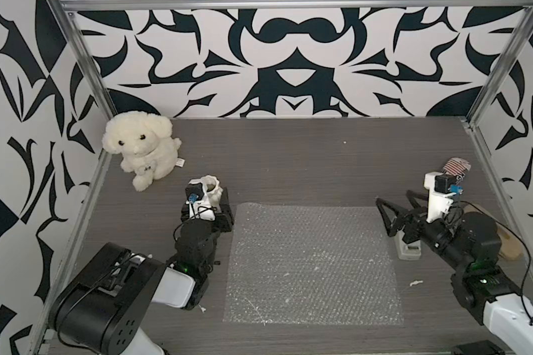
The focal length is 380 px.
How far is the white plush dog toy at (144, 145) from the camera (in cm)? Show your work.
Opposite edges: (121, 113), (168, 177)
Real size ~ 22.2 cm
Apparent size = sqrt((168 - 121)**2 + (177 - 113)**2) = 79 px
Depth = focal length * real size / apparent size = 380 * 22.2 / 79 = 106.8 cm
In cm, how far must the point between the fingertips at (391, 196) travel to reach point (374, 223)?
20.2
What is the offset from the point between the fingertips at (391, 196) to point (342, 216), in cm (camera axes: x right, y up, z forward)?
-7.1, -7.2, 19.8
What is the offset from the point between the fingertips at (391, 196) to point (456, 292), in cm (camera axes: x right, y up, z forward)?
5.9, -14.3, -16.8
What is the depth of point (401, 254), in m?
0.92
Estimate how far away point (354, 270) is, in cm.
90.9
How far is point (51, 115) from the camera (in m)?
0.96
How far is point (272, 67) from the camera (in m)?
1.13
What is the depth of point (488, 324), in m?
0.59
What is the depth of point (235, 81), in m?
1.16
